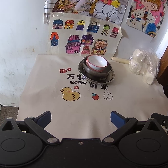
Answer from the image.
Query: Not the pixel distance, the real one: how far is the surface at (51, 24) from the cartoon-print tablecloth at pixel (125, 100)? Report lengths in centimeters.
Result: The distance is about 47.5 cm.
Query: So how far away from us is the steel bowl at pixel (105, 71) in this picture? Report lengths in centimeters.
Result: Maybe 38.8 cm.
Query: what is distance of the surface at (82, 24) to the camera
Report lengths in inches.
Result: Close to 15.6 in.
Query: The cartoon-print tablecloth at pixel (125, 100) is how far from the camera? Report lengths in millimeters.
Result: About 375 mm.
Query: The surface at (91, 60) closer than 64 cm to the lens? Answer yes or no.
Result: yes
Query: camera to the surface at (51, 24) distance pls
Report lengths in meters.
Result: The camera is 0.371 m from the surface at (51, 24).
